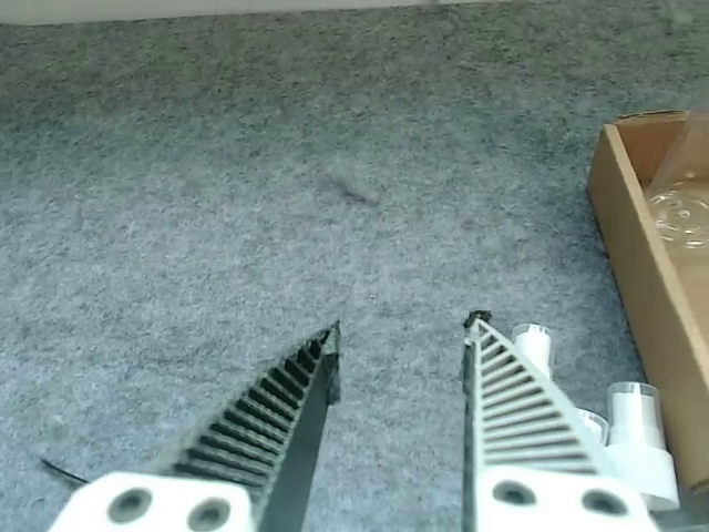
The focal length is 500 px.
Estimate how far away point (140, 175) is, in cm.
31.0
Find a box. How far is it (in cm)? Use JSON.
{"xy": [663, 283], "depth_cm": 18.4}
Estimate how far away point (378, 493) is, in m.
0.193
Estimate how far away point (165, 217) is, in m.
0.287
